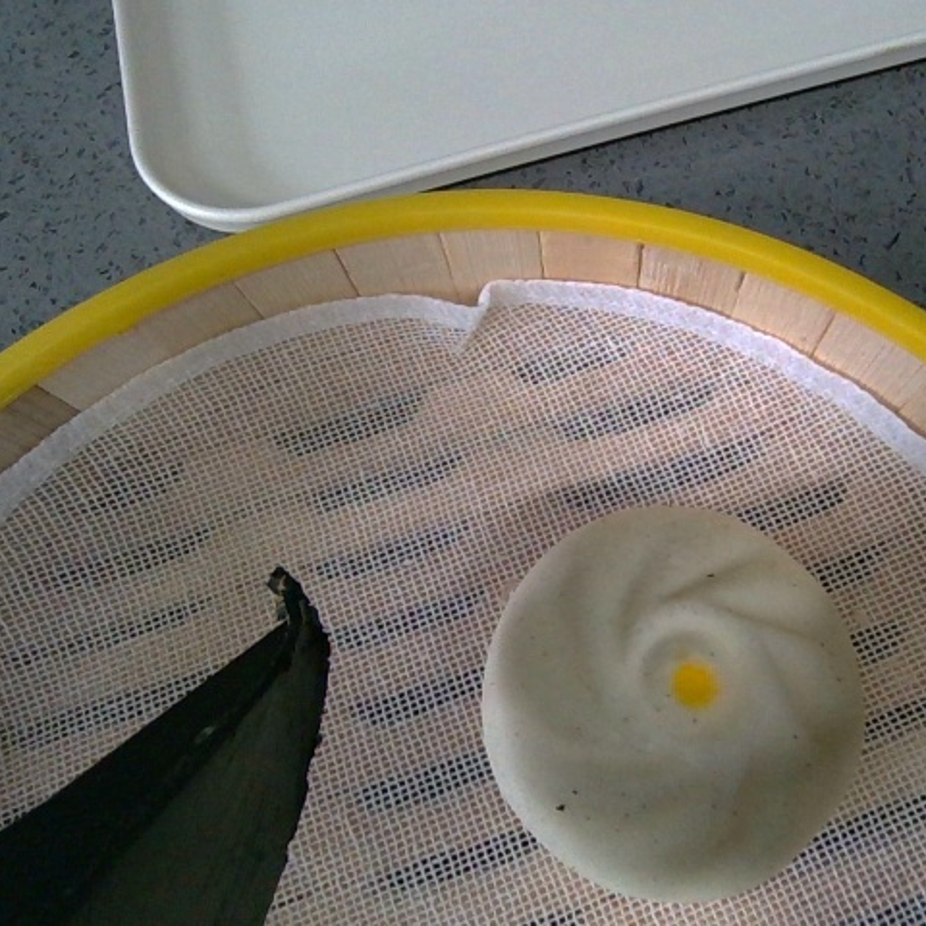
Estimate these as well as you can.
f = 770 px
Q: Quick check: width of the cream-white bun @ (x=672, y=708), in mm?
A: 52 mm
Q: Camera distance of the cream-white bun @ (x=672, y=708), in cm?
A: 9.9 cm from the camera.
